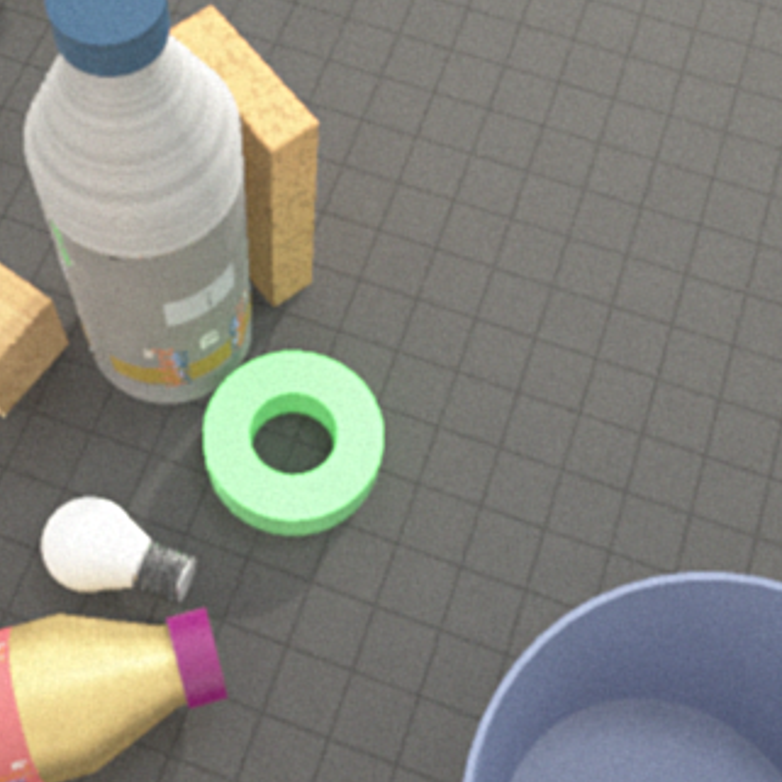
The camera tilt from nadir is 23°.
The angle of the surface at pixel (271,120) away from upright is 90°.
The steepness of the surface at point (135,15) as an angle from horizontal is 0°.
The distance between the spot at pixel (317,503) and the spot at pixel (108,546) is 7 centimeters.
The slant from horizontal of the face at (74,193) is 64°.
